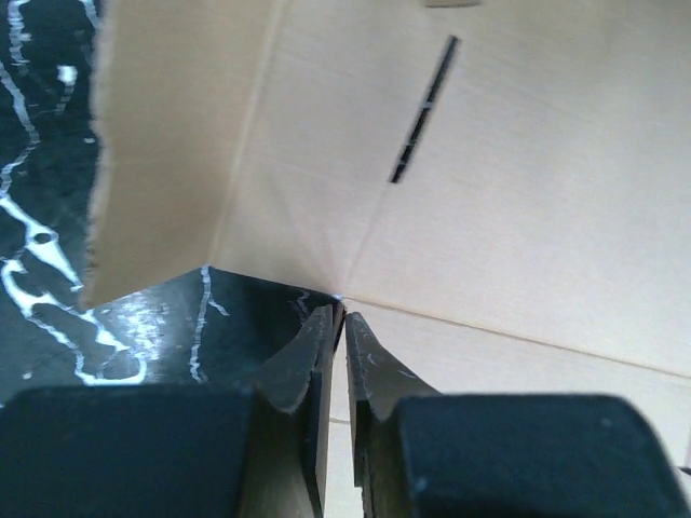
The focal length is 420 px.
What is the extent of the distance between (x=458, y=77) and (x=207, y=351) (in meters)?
0.161

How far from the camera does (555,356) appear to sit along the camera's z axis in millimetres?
217

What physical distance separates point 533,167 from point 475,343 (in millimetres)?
88

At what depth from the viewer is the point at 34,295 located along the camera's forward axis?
169 mm

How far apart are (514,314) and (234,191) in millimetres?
145

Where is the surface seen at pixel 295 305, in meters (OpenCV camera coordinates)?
(-0.024, 0.020, 0.199)

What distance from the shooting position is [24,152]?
0.535 feet

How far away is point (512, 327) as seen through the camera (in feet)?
0.686

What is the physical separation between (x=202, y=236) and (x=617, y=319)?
207 mm

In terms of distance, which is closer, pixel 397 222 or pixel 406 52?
pixel 406 52

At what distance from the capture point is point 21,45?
15.9 centimetres

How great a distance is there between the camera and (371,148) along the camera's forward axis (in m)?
0.179

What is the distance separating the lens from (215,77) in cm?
15.8

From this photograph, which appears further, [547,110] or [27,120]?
[547,110]

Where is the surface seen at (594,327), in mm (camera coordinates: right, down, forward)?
(127, 33, 215)

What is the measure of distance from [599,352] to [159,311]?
0.719ft

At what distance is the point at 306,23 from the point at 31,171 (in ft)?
0.402

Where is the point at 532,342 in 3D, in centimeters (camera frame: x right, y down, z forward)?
(9.4, 4.1, 21.3)

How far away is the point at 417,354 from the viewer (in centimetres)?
20.6

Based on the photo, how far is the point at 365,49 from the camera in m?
0.167
